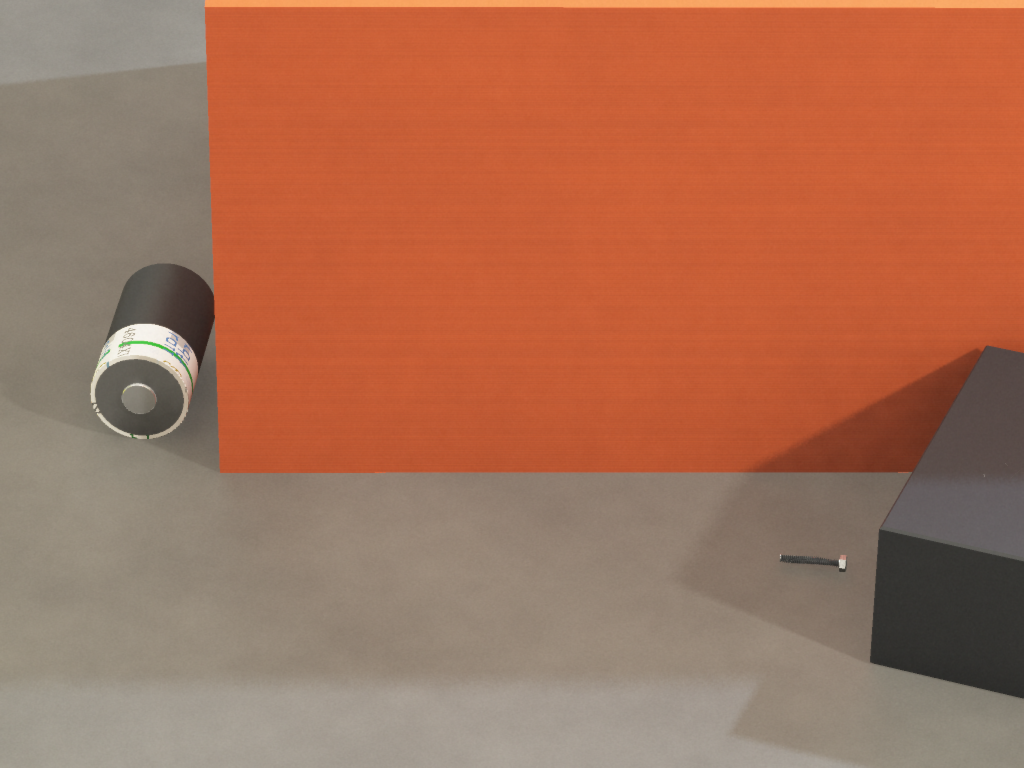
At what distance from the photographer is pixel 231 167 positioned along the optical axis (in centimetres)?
127.9

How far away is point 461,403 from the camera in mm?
1326

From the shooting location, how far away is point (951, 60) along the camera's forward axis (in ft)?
4.15

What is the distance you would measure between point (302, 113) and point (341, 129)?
0.01 m

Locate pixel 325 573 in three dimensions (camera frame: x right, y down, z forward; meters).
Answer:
(-0.059, 0.060, 1.289)

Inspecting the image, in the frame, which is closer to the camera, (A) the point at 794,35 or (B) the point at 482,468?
(A) the point at 794,35

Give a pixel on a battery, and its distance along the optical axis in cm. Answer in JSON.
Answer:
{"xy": [153, 351], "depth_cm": 134.1}

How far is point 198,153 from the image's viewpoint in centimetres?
152.6

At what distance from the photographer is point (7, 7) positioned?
5.343 ft

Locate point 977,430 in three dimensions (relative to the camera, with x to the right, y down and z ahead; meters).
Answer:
(0.145, 0.014, 1.271)

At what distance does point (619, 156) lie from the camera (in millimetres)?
1279

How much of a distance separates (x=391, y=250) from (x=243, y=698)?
6.20 inches

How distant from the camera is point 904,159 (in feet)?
4.21

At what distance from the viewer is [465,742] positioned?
47.81 inches

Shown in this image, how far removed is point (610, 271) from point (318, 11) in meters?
0.13

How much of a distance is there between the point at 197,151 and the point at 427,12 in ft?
0.96
